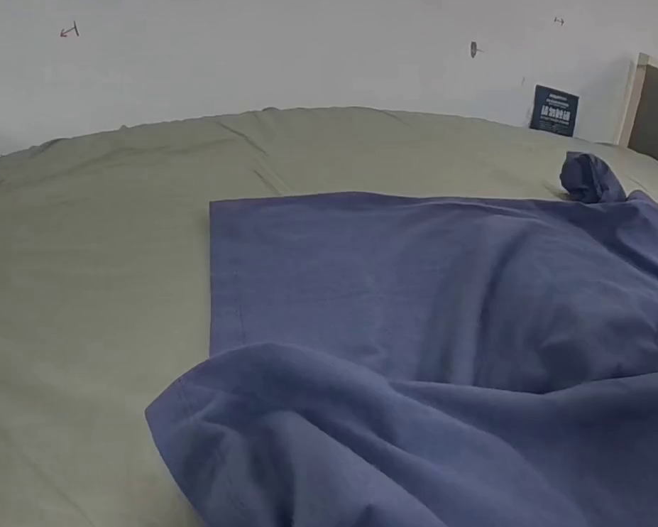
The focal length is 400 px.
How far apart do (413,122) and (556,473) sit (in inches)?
31.27

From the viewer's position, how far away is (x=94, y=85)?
0.852 metres

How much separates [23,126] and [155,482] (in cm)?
110.2

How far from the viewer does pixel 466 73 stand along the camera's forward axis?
1.033 metres

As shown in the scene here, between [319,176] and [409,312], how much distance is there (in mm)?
268

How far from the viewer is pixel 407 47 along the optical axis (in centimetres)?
97.4

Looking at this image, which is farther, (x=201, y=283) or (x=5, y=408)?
(x=201, y=283)

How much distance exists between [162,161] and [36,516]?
1.684 ft

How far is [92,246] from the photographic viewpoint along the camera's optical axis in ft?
1.109

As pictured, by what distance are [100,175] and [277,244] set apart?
1.177 ft

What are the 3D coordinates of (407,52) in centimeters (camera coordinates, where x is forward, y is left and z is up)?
(98.2, -21.0, 55.9)

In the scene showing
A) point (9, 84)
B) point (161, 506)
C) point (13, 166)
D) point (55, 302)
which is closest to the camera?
point (161, 506)

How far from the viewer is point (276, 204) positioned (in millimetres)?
395

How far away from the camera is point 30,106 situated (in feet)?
2.708

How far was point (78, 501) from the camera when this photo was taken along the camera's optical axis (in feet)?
0.457

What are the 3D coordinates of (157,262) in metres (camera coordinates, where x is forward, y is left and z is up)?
(0.312, 0.138, 0.006)

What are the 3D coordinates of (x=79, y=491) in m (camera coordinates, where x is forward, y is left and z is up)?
(0.144, 0.119, -0.102)

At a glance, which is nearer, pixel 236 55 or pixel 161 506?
pixel 161 506

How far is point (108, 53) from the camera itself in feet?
2.702

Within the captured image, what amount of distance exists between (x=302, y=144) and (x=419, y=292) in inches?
15.85

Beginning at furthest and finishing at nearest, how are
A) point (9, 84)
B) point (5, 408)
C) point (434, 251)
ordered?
point (9, 84)
point (434, 251)
point (5, 408)

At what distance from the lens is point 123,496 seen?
0.478ft
